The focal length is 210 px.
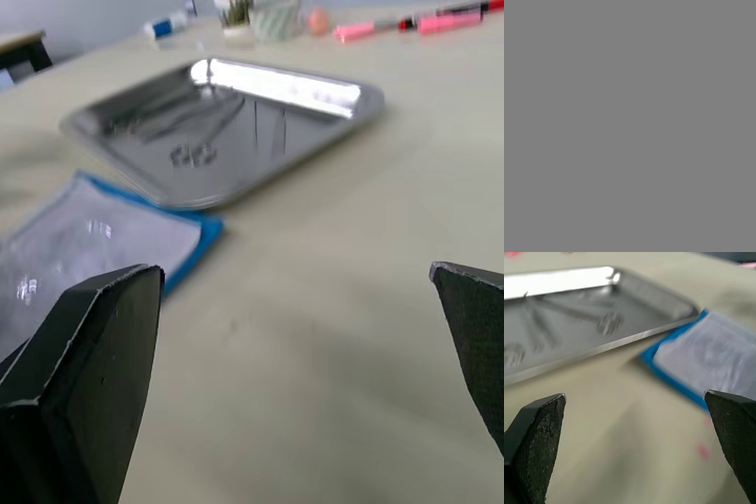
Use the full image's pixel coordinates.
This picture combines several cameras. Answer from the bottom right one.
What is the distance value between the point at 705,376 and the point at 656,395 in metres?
0.062

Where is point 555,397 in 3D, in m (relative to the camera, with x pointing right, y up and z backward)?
(-0.033, -0.009, -0.088)

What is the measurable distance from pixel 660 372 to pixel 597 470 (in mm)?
108

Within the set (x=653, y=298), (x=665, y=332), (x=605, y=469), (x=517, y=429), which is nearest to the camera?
(x=517, y=429)

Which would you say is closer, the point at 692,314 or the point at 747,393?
the point at 747,393

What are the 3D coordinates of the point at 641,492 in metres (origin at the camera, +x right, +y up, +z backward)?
(0.007, -0.070, -0.125)

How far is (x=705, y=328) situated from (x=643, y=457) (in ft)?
0.706

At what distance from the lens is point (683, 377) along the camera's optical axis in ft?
0.683

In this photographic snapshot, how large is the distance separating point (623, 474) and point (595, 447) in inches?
1.03

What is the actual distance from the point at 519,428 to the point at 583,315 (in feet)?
0.749

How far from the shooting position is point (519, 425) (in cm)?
6.2

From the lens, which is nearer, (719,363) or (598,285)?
(719,363)

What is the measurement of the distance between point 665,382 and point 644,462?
8.4cm

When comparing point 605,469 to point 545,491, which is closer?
point 545,491

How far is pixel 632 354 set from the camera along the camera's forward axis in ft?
0.761

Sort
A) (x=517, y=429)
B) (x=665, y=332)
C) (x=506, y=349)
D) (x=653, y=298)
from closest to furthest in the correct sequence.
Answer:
(x=517, y=429) < (x=506, y=349) < (x=665, y=332) < (x=653, y=298)

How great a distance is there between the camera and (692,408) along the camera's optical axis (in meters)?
0.183

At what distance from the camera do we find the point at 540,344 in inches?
7.95

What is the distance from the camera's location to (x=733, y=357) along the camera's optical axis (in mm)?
254

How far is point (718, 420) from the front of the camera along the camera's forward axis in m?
0.092

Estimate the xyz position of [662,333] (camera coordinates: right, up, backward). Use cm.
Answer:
(4.3, 5.8, -27.5)

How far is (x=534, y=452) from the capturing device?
0.206 ft

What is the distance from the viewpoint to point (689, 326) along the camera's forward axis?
28.7 cm
